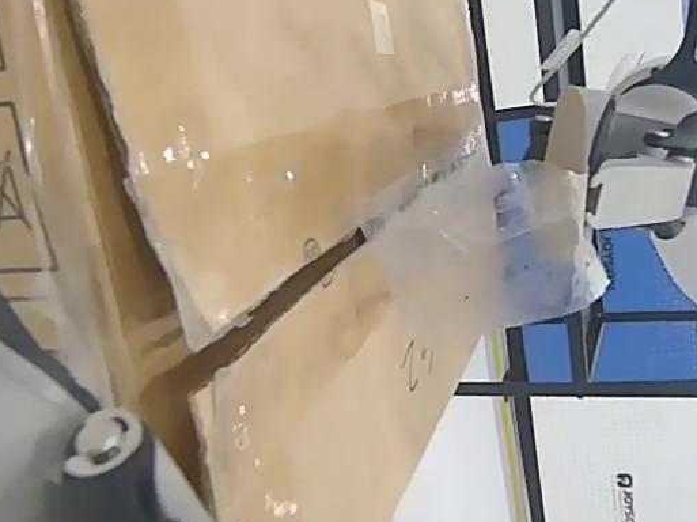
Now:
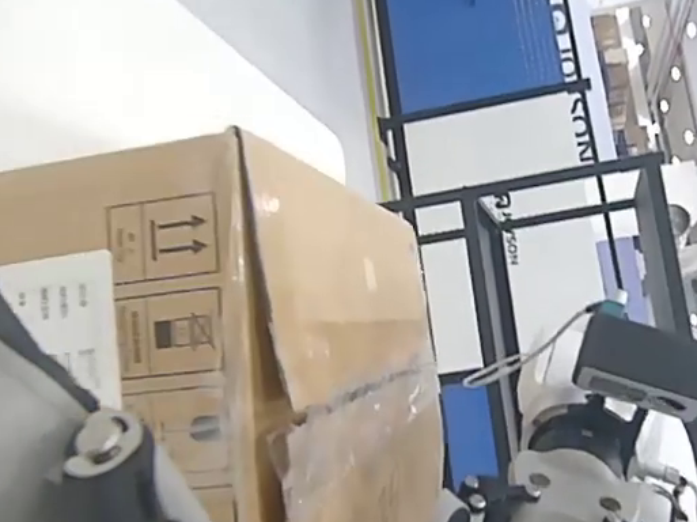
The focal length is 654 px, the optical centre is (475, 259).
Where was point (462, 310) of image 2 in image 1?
[523, 47]
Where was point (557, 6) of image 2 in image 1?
out of view
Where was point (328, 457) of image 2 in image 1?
[303, 361]
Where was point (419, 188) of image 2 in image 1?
out of view
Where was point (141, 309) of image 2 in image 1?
out of view
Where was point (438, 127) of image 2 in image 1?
out of view
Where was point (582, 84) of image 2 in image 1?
out of view
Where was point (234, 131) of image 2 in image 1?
out of view
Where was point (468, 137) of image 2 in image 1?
out of view
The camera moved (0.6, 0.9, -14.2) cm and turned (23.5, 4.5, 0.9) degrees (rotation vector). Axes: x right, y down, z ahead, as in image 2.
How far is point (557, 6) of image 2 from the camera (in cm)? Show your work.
In image 1: out of view, so can't triangulate
Depth by eye ≈ 333.1 cm
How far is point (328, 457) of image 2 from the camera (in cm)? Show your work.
In image 1: (303, 361)
Lens distortion: small
With the camera's turn undone = (303, 361) rotated by (-23.5, -4.5, -0.9) degrees = (215, 685)
Shift in y = 685 − 457 = 228 px
Pixels from centre = 685 − 259 = 426 px
Depth = (focal length × move down − pixels from centre × move ahead) / shift = (654 × 0.9 − 426 × (-14.2)) / 228 = (588.6 − (-6049.2)) / 228 = 6637.8 / 228 = 29.1 cm
